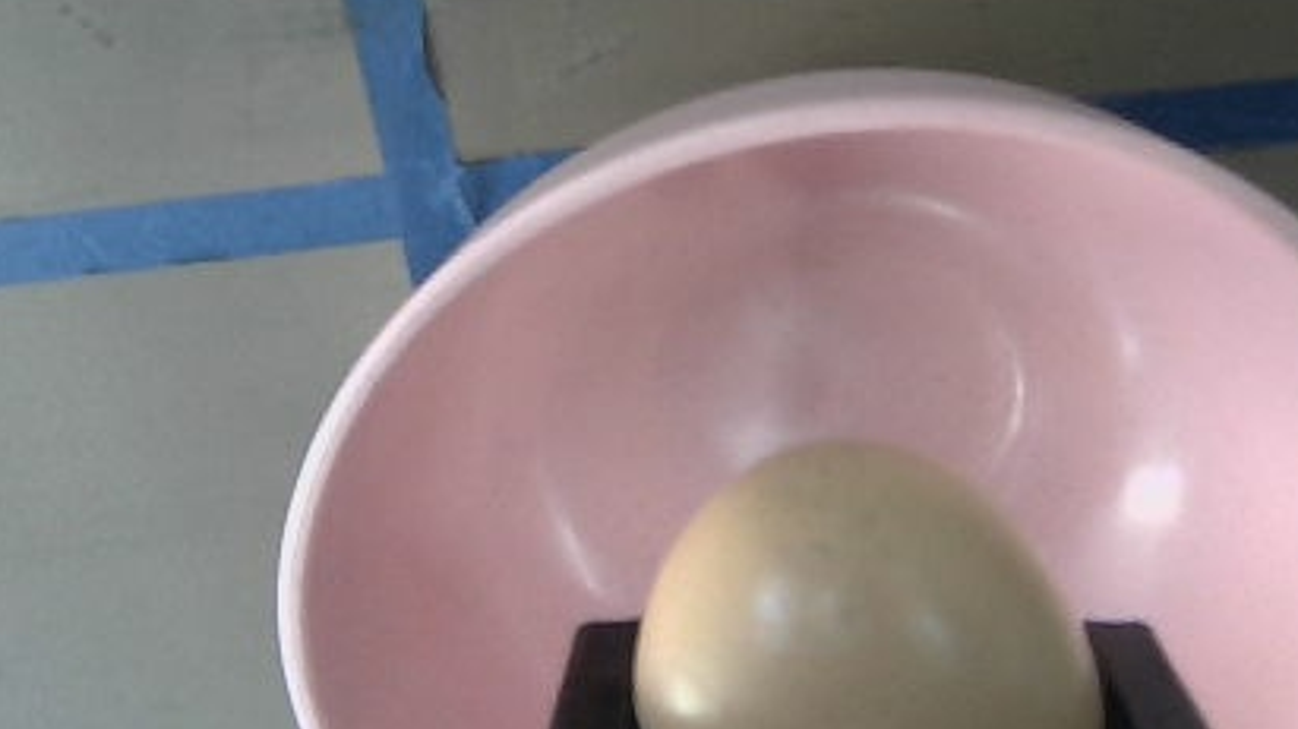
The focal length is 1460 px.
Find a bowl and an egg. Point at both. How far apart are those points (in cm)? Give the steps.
Bowl: at (967, 272), depth ≈ 20.2 cm
Egg: at (870, 702), depth ≈ 13.0 cm
Gap in the image plane ≈ 3.9 cm
Depth gap = 20.2 - 13.0 = 7.2 cm
Distance = √(gap in the image plane² + depth gap²) = √(3.9² + 7.2²) = 8.2 cm
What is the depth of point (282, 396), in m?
0.213
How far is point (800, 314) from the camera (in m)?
0.204
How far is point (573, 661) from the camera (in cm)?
14.7
